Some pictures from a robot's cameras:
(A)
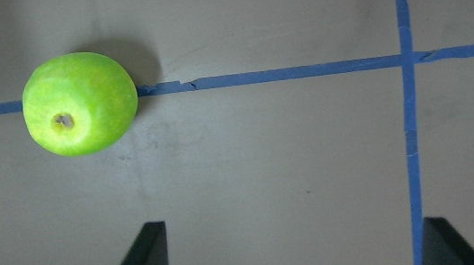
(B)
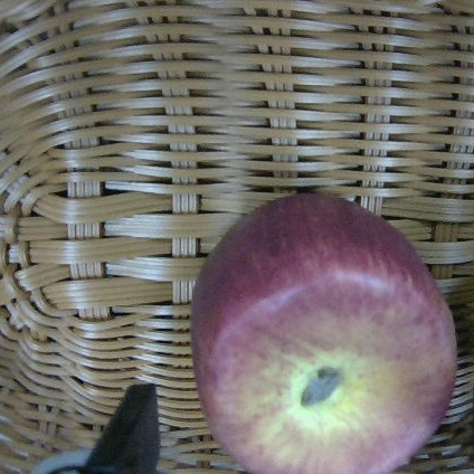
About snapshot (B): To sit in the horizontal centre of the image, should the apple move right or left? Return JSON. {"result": "left"}
